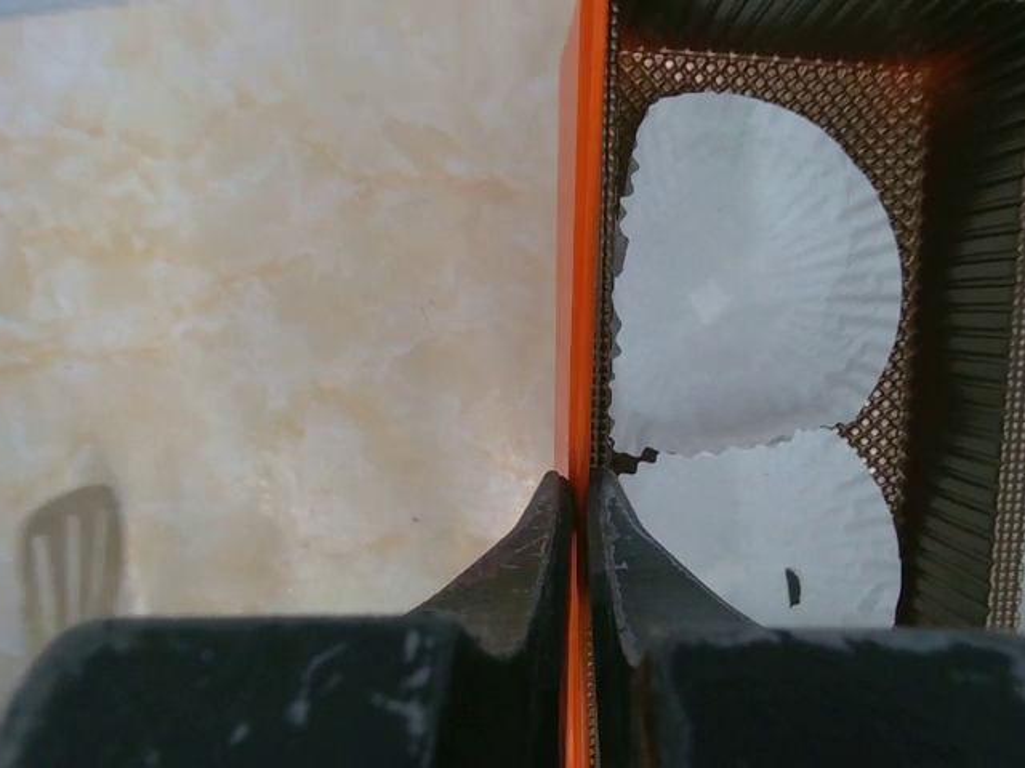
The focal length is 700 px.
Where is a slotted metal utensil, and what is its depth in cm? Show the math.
Location: (71, 528)
Opposite edges: (19, 574), (123, 563)
Size in pixels = sqrt((123 - 19)^2 + (574 - 563)^2) = 105 px
True size ≈ 4.2 cm
Depth = focal length * true size / size in pixels = 700 * 4.2 / 105 = 28.0 cm
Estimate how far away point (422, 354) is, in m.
0.253
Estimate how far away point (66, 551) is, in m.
0.265
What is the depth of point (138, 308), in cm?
25.5
